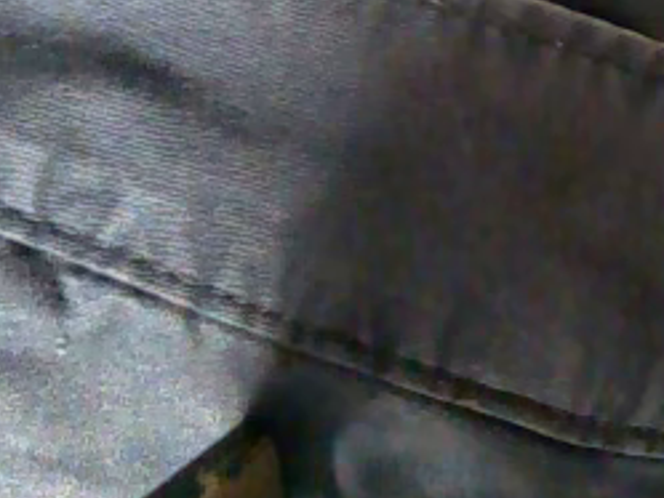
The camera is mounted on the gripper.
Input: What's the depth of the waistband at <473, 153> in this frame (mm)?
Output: 86 mm
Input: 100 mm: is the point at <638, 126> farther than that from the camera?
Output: no
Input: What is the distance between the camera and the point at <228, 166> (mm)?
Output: 92 mm
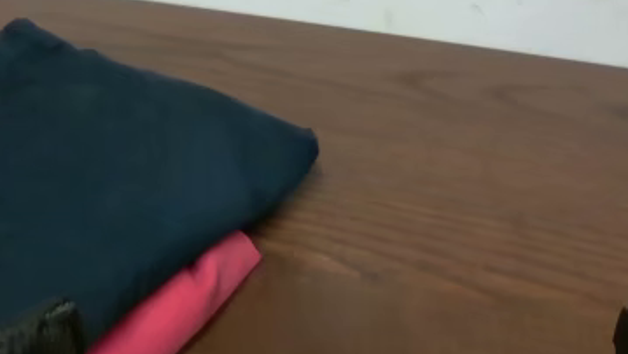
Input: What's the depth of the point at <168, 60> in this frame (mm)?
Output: 536 mm
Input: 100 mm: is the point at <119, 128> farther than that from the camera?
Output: yes
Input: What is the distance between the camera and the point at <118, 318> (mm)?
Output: 248 mm
